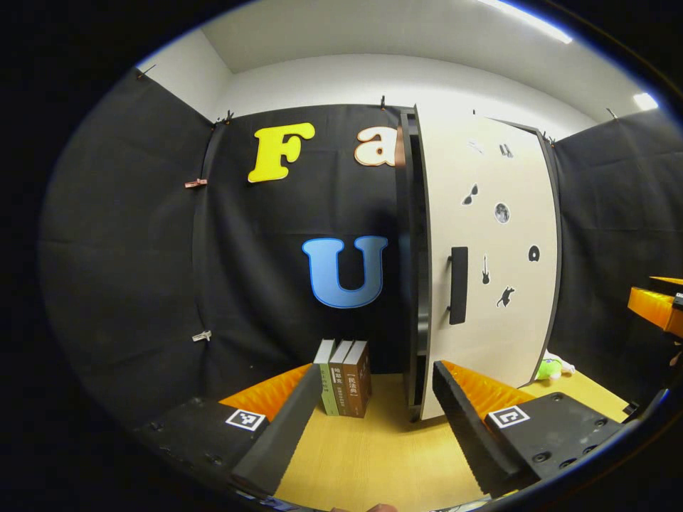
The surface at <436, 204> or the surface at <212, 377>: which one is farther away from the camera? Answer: surface at <212, 377>
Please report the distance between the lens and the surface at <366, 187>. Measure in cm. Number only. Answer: 89.7
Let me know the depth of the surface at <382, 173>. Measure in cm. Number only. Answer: 89.0
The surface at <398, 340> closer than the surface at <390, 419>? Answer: nope
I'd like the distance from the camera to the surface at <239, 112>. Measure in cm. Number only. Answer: 93.0
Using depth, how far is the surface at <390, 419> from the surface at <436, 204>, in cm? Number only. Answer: 70.5
